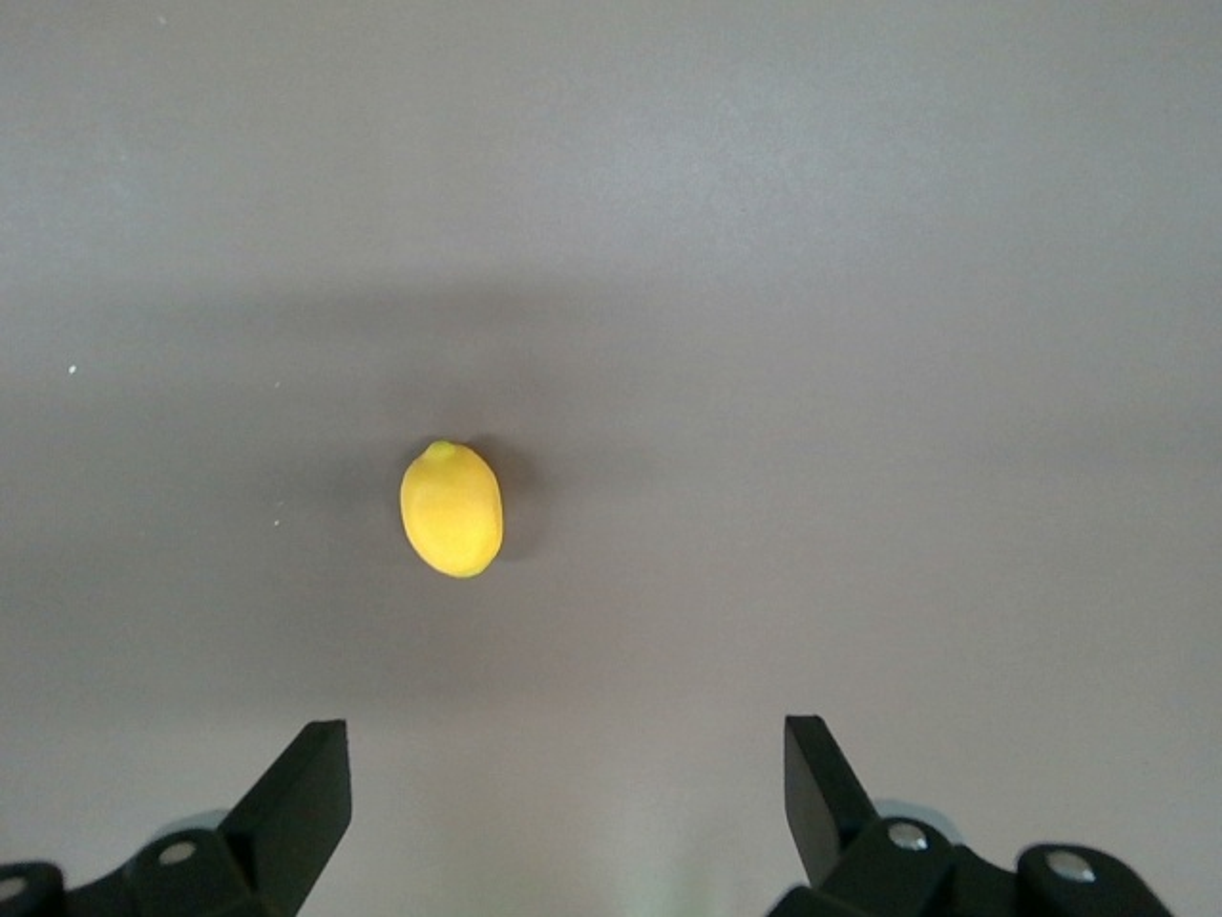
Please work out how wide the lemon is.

For the lemon, the width is 6.5 centimeters.

